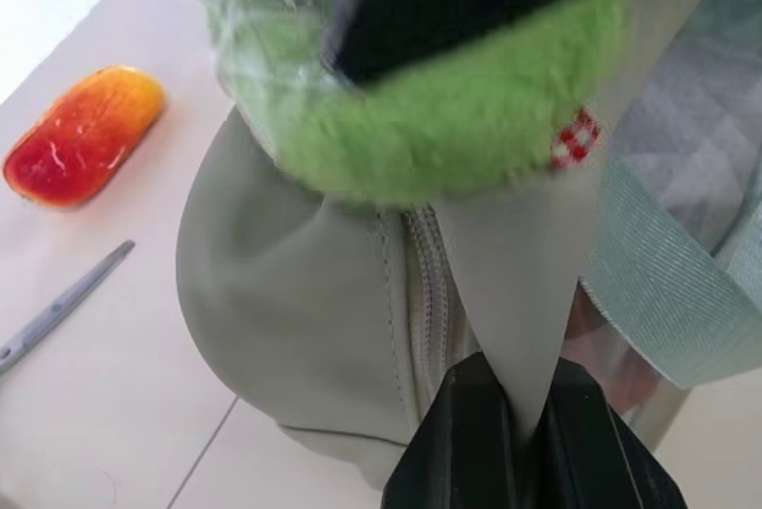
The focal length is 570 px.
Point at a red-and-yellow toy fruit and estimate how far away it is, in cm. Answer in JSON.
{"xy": [84, 131], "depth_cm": 35.7}
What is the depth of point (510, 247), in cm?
6.1
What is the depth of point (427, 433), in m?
0.067
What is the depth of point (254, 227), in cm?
11.7
